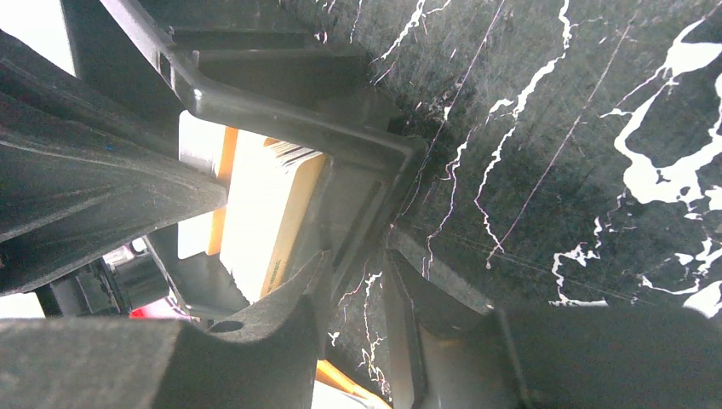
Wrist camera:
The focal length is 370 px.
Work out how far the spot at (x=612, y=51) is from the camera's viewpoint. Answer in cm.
9.4 centimetres from the camera.

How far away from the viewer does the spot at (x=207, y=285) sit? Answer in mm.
Roughly 172 millimetres from the viewpoint.

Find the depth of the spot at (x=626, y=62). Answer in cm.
The camera is 9.2 centimetres from the spot at (x=626, y=62).

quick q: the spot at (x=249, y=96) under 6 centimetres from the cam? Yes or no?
no

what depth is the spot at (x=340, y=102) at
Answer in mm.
132 millimetres from the camera.

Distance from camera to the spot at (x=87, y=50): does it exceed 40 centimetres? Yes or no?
no

